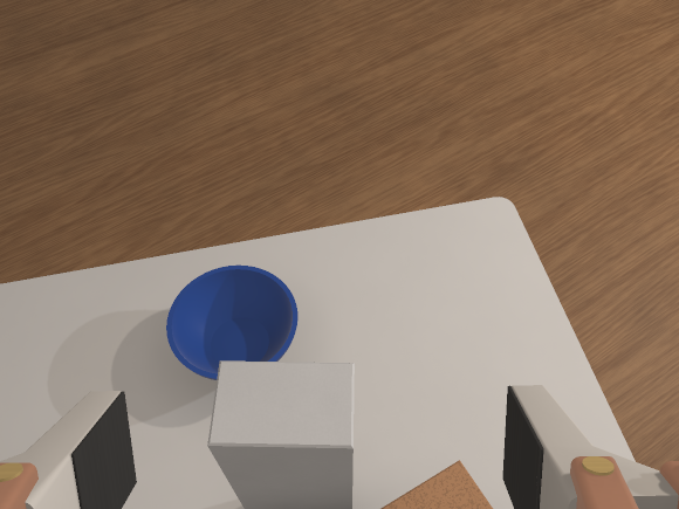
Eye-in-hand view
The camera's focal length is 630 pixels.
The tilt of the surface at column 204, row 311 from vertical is 34°.
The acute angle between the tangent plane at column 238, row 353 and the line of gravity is 90°.
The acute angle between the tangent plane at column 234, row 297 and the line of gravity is 34°.
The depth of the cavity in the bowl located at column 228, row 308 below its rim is 0.03 meters.
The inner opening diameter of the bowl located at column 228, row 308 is 0.07 meters.
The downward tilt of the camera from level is 55°.
